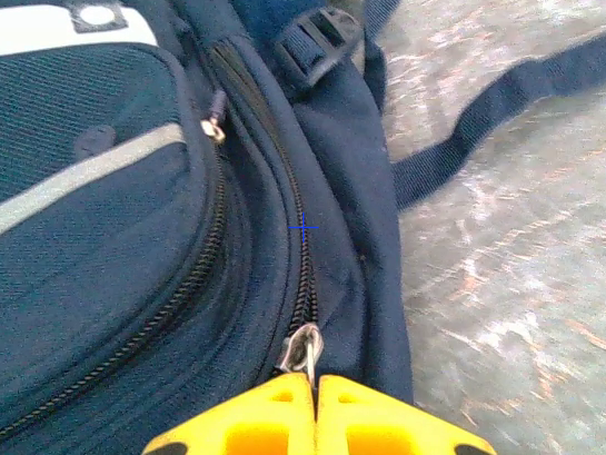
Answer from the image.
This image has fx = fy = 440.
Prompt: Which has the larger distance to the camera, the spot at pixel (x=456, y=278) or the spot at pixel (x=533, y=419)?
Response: the spot at pixel (x=456, y=278)

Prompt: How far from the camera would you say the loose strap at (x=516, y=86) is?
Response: roughly 19.4 cm

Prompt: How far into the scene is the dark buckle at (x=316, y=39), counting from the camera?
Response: roughly 17.9 cm

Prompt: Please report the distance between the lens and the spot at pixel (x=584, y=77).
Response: roughly 19.4 cm

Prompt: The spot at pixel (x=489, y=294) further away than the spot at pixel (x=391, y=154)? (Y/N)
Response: N

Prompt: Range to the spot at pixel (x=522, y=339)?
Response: roughly 16.9 cm

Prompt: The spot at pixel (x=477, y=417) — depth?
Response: roughly 16.5 cm

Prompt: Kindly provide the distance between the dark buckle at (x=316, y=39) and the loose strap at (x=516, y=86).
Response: roughly 9.4 cm

